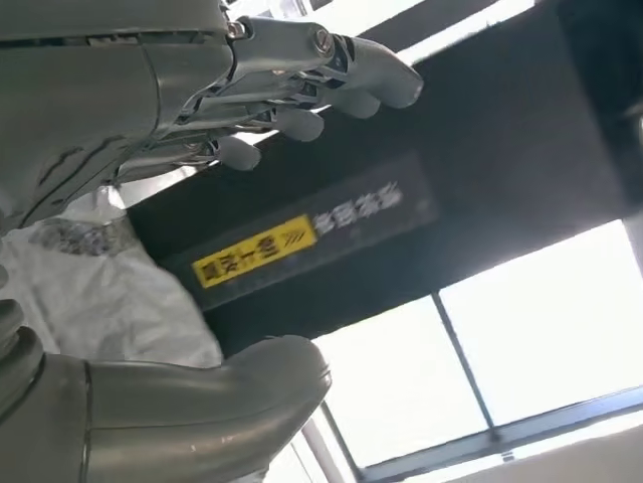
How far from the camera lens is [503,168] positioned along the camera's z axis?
10.26 inches

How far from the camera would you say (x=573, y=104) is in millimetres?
250

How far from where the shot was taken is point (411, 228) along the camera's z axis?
10.75 inches

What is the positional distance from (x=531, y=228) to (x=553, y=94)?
0.253 feet

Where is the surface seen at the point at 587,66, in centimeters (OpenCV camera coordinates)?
(14.7, -9.6, 24.7)

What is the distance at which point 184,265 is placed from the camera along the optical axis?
295 mm

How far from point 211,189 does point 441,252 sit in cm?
15.3

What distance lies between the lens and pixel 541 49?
0.25 m

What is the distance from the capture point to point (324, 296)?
0.29m

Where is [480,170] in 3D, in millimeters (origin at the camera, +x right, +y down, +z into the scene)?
(94, -42, 262)

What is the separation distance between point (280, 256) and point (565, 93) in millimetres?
192

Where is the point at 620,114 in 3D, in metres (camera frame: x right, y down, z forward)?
(0.166, -0.071, 0.248)

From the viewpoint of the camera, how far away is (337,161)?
0.888 ft

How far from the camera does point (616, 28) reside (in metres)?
0.24

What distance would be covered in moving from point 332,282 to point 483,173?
114 mm

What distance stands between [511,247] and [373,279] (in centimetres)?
8.6

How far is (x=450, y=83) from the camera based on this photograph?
0.26 meters

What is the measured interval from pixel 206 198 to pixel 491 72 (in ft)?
0.62
